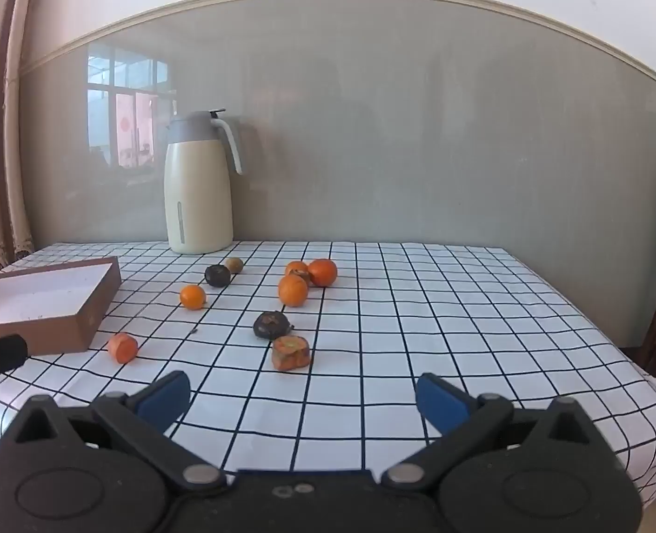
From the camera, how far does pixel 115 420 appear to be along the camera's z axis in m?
0.06

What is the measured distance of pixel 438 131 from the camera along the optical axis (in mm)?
651

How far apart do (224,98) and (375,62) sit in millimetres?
319

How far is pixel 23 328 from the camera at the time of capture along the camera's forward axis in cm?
27.7

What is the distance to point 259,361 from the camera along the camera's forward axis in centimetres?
32.6

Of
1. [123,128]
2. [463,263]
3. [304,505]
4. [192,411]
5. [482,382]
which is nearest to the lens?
[304,505]

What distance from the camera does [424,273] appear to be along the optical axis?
0.56 metres

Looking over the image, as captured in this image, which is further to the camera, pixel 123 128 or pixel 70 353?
pixel 123 128

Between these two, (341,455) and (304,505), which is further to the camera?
(341,455)

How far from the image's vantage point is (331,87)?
63.4 centimetres

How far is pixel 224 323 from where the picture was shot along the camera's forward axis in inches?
15.54

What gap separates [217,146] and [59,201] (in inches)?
20.99

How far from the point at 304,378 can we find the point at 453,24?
734mm

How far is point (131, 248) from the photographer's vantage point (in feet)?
2.22

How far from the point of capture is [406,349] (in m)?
0.35

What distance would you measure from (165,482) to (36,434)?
42 mm

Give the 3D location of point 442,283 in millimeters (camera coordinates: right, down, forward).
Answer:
(180, 25, 523)

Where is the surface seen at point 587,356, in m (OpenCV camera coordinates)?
(0.311, 0.097, 0.316)

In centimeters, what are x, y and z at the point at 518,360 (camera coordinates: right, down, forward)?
(20.6, 9.6, 32.1)

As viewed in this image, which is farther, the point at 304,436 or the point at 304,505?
the point at 304,436

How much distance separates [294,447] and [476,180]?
649 millimetres

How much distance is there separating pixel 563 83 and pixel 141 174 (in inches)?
39.58

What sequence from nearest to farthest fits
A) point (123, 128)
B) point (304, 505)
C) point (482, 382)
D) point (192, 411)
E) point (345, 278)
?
point (304, 505) < point (192, 411) < point (482, 382) < point (345, 278) < point (123, 128)
